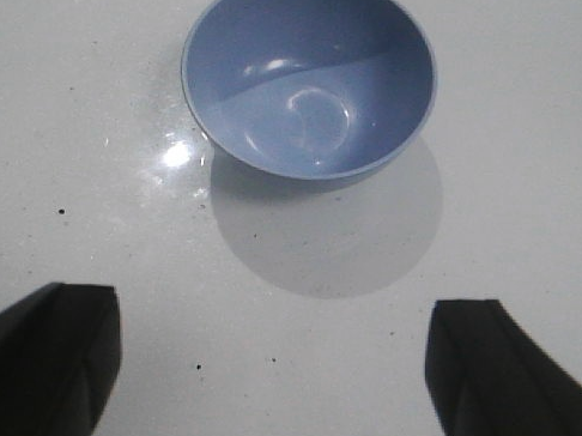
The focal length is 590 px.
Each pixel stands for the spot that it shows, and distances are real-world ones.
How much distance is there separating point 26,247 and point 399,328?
0.670ft

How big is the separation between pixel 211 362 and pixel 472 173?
185 millimetres

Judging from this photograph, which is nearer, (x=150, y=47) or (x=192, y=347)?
(x=192, y=347)

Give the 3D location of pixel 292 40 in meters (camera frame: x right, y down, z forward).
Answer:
(0.001, -0.110, 0.361)

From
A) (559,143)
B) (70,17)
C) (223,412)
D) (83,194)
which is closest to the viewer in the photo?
(223,412)

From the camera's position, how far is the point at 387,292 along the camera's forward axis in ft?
1.042

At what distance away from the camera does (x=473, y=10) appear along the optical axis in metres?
0.404

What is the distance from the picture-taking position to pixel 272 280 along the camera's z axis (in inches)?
12.50

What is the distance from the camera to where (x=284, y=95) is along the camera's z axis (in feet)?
1.198

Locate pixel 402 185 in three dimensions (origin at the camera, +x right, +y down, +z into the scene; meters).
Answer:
(0.066, -0.019, 0.346)

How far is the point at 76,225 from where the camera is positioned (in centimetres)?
32.6

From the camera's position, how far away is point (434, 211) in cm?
33.9

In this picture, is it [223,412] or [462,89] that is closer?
[223,412]

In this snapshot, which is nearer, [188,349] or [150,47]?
[188,349]

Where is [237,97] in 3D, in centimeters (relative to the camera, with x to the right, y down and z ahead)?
(-3.3, -7.4, 35.6)

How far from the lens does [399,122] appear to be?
0.322 meters

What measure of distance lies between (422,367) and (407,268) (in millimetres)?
52

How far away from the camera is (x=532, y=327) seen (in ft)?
1.026

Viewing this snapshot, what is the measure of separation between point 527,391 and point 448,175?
27.6 cm

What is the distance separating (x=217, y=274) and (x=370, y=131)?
0.123m

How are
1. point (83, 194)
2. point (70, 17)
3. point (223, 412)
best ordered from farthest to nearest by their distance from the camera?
1. point (70, 17)
2. point (83, 194)
3. point (223, 412)

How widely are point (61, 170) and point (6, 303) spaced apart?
0.080m

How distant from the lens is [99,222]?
0.327 meters
